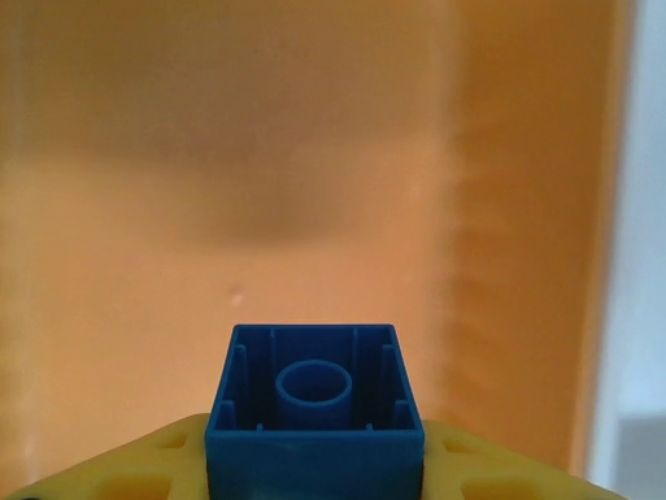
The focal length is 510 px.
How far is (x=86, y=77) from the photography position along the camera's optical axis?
0.477 ft

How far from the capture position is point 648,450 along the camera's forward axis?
19.8 centimetres

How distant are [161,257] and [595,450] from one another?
17.3 cm

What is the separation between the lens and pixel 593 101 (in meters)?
0.115

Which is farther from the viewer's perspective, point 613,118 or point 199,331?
point 199,331

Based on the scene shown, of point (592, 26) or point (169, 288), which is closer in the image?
point (592, 26)

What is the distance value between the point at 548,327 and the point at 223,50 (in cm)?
11.9

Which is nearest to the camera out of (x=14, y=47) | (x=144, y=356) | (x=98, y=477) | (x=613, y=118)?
(x=98, y=477)

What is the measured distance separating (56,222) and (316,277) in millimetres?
81

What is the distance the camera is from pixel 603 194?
11.3 cm

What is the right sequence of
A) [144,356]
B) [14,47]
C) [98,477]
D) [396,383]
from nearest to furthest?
[98,477], [396,383], [14,47], [144,356]

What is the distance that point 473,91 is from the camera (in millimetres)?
159

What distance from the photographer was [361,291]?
16.9 centimetres

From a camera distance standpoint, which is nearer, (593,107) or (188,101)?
(593,107)

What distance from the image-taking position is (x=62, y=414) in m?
0.155

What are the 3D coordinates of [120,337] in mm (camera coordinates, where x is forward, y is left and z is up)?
(156, 67, -27)

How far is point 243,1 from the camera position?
0.152 meters

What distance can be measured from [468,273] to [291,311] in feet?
0.189

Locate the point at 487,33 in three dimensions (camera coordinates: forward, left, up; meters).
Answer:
(0.150, -0.045, 0.063)

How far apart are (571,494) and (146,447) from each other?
0.060 metres

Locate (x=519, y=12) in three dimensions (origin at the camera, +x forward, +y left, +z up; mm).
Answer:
(136, -49, 62)

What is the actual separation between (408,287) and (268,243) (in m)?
0.049

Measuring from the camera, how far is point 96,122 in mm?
148
